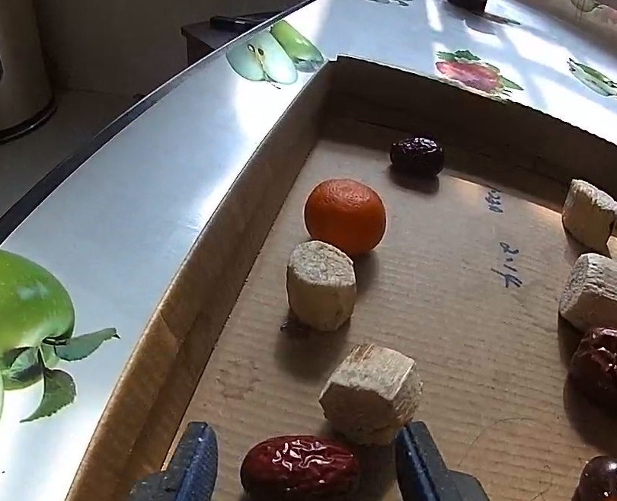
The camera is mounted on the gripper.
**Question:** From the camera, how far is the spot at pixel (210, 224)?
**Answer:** 0.147 metres

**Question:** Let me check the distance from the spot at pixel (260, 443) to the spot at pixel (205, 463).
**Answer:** 0.019 metres

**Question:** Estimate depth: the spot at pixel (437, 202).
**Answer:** 0.221 metres

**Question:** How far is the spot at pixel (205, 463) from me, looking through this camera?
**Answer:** 0.108 metres

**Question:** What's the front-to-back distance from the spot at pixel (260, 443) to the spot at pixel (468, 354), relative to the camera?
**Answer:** 0.041 metres

